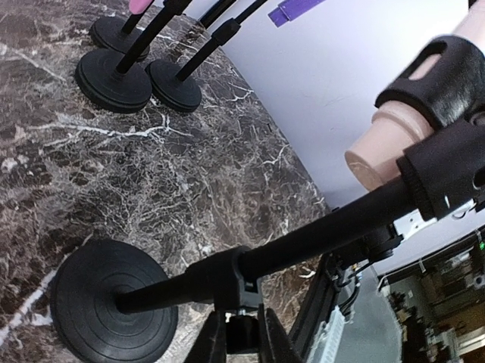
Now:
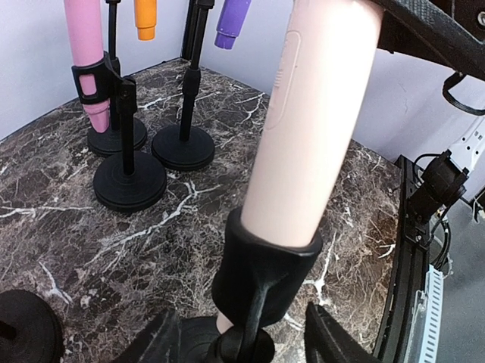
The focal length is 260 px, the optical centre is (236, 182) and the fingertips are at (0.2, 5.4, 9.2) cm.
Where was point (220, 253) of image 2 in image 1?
[169, 193]
